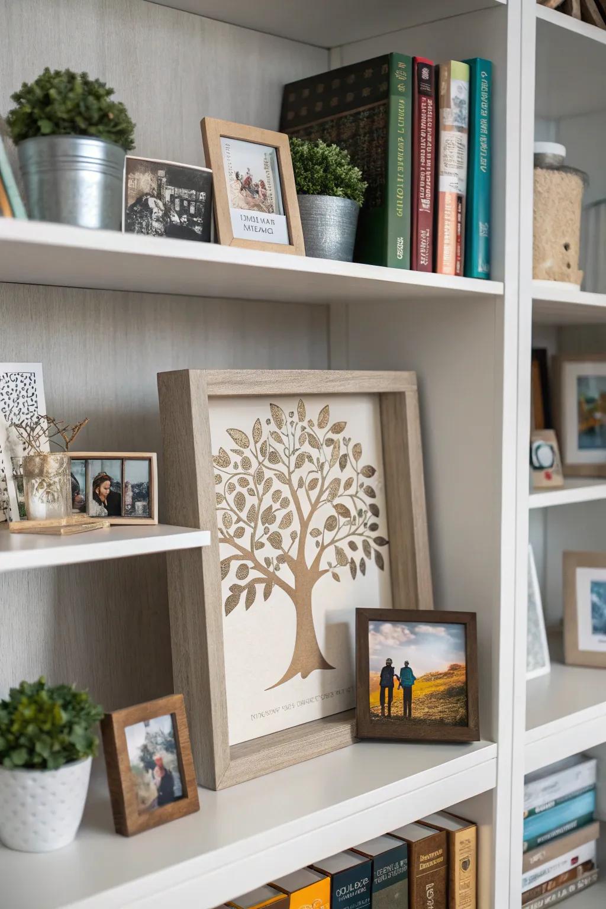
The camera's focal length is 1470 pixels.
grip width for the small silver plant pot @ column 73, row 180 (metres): 0.1
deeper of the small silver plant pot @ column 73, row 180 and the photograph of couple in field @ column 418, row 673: photograph of couple in field
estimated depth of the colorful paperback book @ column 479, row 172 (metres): 1.6
